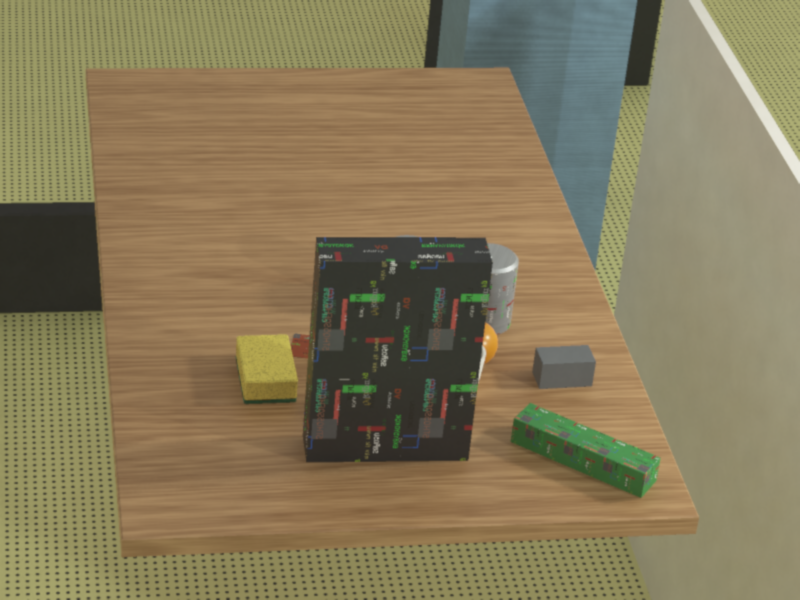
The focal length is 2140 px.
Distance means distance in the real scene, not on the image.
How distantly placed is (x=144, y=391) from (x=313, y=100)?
846 mm

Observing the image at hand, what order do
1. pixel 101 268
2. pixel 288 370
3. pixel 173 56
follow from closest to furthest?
1. pixel 288 370
2. pixel 101 268
3. pixel 173 56

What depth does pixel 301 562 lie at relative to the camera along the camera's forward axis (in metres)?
3.765

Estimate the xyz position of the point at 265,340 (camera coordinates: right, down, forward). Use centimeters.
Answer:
(-17.7, 5.3, 282.4)

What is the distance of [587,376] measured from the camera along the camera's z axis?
2.847 meters

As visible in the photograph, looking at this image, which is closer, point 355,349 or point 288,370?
point 355,349

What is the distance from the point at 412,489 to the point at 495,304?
1.196ft

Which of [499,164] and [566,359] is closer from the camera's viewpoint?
[566,359]

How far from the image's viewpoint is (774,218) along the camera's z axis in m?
3.104

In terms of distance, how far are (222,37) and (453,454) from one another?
2920 mm

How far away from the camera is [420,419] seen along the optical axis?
2655 millimetres

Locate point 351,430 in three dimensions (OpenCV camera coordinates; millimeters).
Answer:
(-60, 162, 2651)

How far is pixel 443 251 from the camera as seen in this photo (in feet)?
8.358

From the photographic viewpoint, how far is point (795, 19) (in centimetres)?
579.6

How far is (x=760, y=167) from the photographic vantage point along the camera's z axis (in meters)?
3.158

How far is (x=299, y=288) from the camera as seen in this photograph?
9.845 ft

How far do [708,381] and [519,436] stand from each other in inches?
30.37
